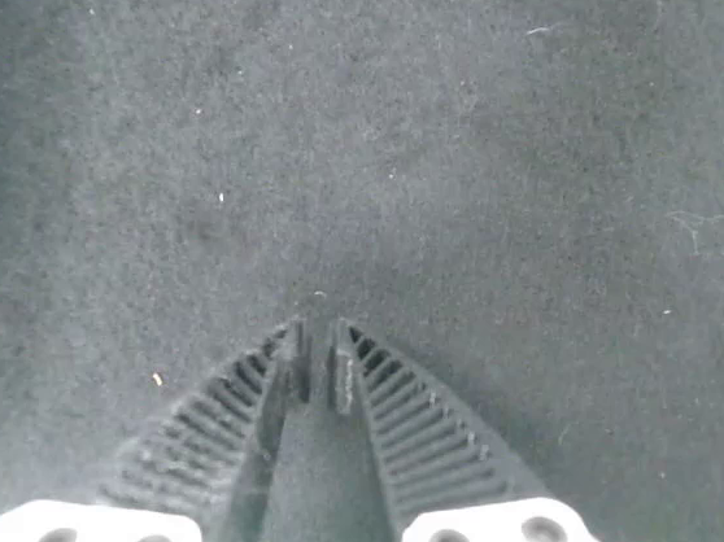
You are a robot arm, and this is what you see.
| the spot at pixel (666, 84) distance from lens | 15 cm |
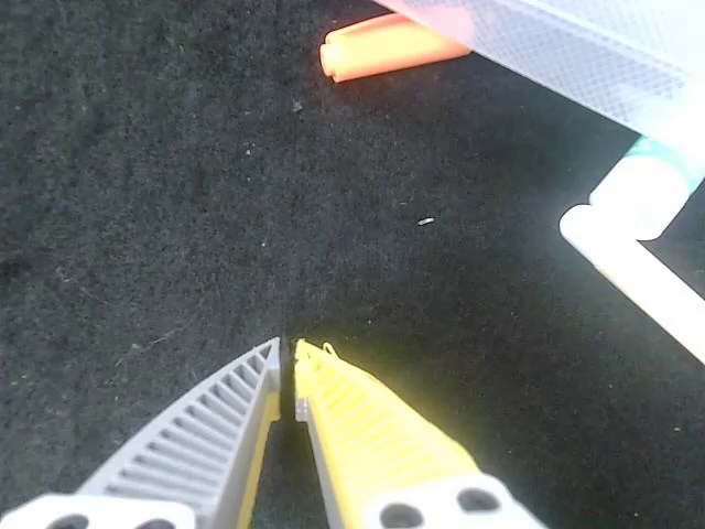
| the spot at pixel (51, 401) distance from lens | 14 cm |
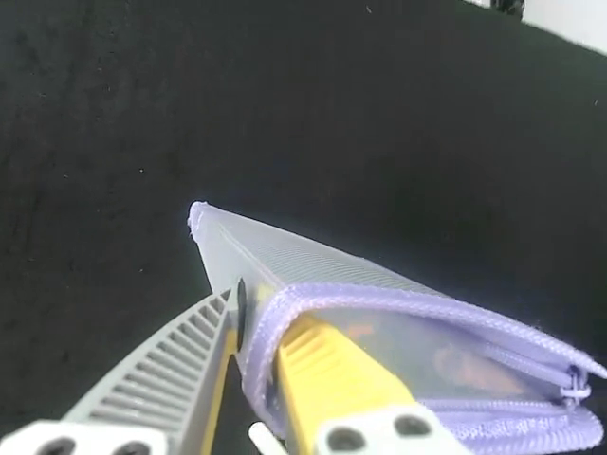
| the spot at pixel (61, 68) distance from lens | 28 cm |
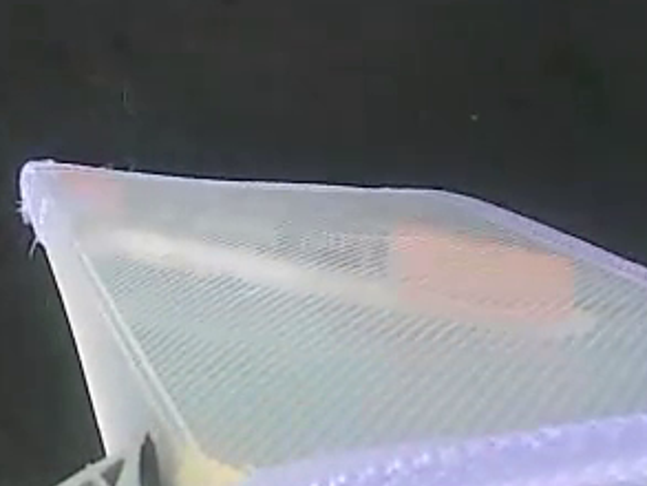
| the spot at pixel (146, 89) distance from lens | 30 cm |
